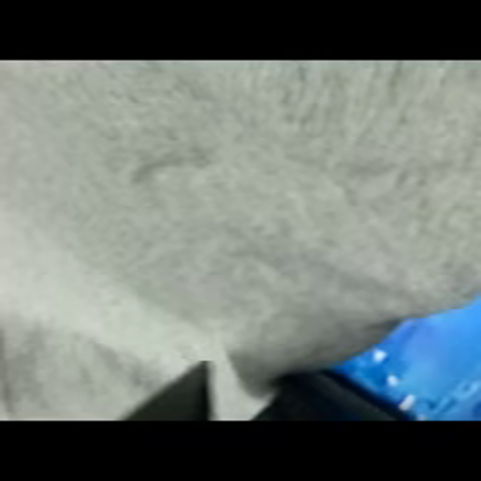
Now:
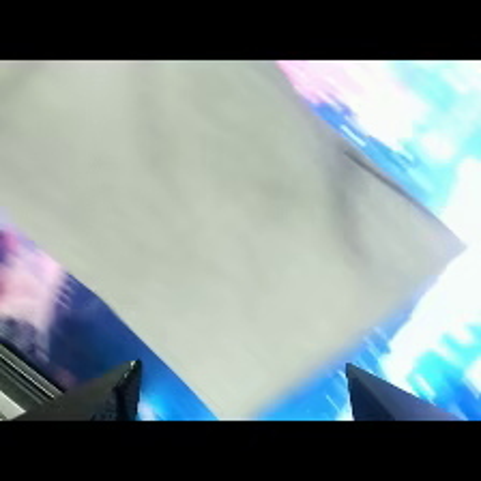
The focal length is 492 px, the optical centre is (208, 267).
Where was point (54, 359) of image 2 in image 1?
out of view
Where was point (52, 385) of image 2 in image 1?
out of view
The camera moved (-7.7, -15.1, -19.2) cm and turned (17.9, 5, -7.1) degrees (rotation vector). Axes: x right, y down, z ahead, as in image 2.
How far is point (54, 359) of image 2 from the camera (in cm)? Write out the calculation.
Same point in image 1: out of view, so can't triangulate
Depth ≈ 43.4 cm
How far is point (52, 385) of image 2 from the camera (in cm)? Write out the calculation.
Same point in image 1: out of view, so can't triangulate
Depth ≈ 43.6 cm
